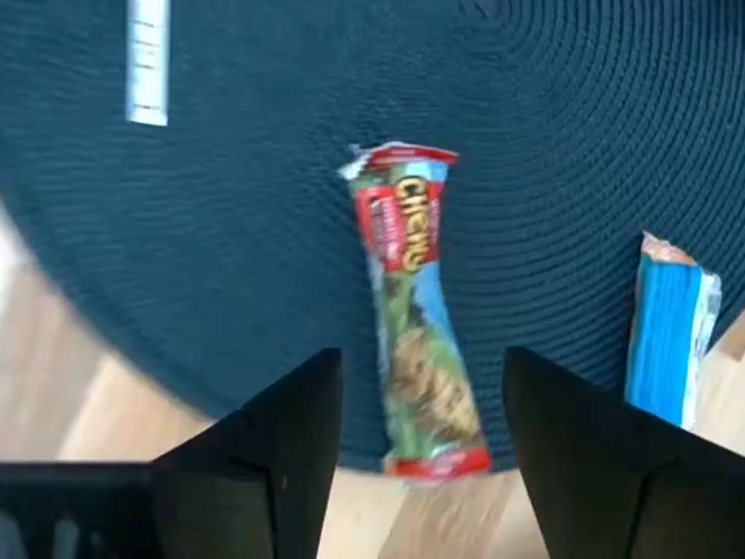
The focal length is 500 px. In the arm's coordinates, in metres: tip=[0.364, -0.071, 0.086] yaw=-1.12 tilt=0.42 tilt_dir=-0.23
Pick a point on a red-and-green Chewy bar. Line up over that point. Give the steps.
Red-and-green Chewy bar: pixel (415, 311)
Where the gripper would land: (341, 326)
Error right in the picture ~ 0.025 m
Error up in the picture ~ 0.008 m
Picture right, in the arm's axes = (cos(yaw), sin(yaw)) = (cos(-1.12), sin(-1.12)) = (0.436, -0.900)
Picture up, in the arm's axes = (-sin(yaw), cos(yaw)) = (0.900, 0.436)
Move = error right * picture right + error up * picture up = 0.025 * (0.436, -0.900) + 0.008 * (0.900, 0.436) = (0.018, -0.019) m
New position = tip + move = (0.364, -0.071) + (0.018, -0.019) = (0.382, -0.090) m
Length of the move = sqrt(0.018**2 + (-0.019)**2) = 0.026 m
Lined up before the move (within 0.02 m)? 0.026 >= 0.02, so no
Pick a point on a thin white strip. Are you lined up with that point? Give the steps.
Thin white strip: pixel (148, 62)
Where the gripper would land: (341, 326)
Error right in the picture ~ -0.070 m
Error up in the picture ~ 0.097 m
Picture right, in the arm's axes = (cos(yaw), sin(yaw)) = (cos(-1.12), sin(-1.12)) = (0.436, -0.900)
Picture up, in the arm's axes = (-sin(yaw), cos(yaw)) = (0.900, 0.436)
Move = error right * picture right + error up * picture up = -0.070 * (0.436, -0.900) + 0.097 * (0.900, 0.436) = (0.057, 0.105) m
New position = tip + move = (0.364, -0.071) + (0.057, 0.105) = (0.421, 0.034) m
Length of the move = sqrt(0.057**2 + 0.105**2) = 0.119 m
Lined up (within 0.02 m)? 0.119 >= 0.02, so no
